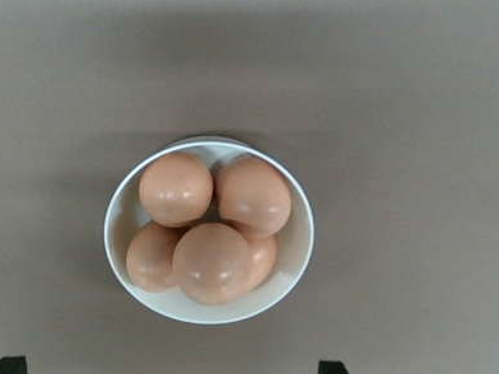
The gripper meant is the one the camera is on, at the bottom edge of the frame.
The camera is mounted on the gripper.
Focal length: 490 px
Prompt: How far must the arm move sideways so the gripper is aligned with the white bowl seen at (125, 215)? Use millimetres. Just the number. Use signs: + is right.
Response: -37

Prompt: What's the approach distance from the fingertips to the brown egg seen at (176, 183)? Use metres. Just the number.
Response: 0.100

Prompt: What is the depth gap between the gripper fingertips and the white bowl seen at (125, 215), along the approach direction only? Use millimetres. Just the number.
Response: 130

